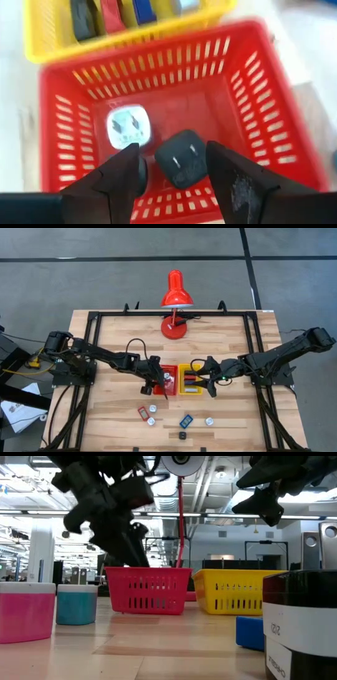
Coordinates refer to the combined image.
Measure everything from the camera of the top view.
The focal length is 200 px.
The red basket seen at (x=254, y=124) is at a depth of 150 millimeters.
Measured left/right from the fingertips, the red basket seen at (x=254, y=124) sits 63 millimeters to the right.
